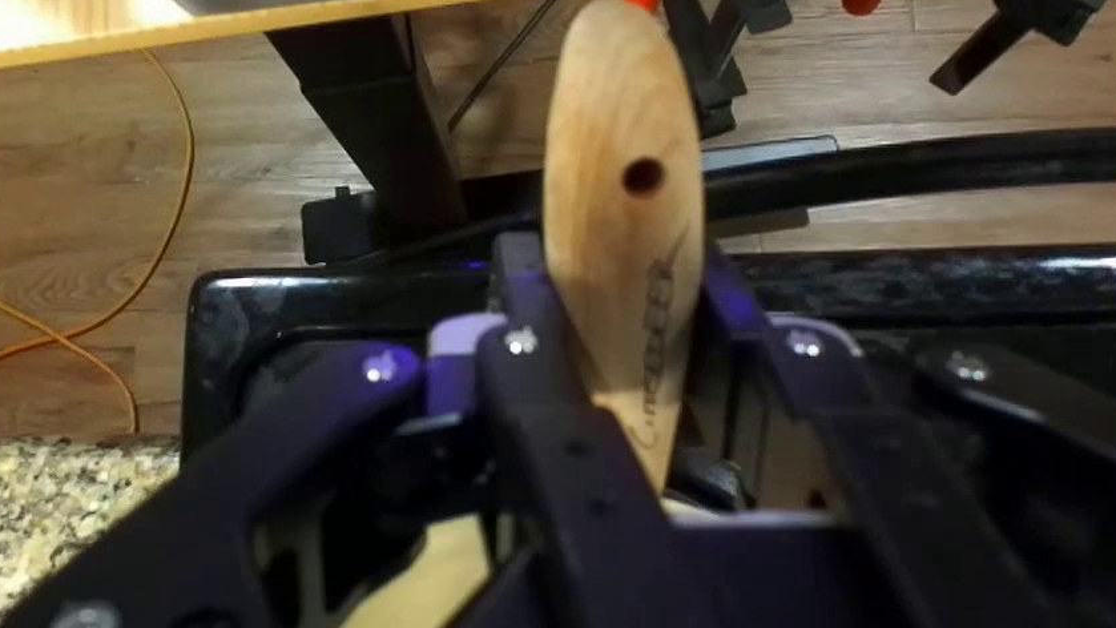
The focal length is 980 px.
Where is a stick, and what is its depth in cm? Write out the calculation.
Pixel: (625, 135)
Opposite edges: (543, 244), (704, 244)
Apparent size = 704 − 543 = 161 px
Physical size ≈ 2.4 cm
Depth = focal length × physical size / apparent size = 980 × 2.4 / 161 = 14.6 cm
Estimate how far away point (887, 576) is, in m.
0.081
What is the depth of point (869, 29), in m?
1.297
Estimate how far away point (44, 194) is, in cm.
135.6
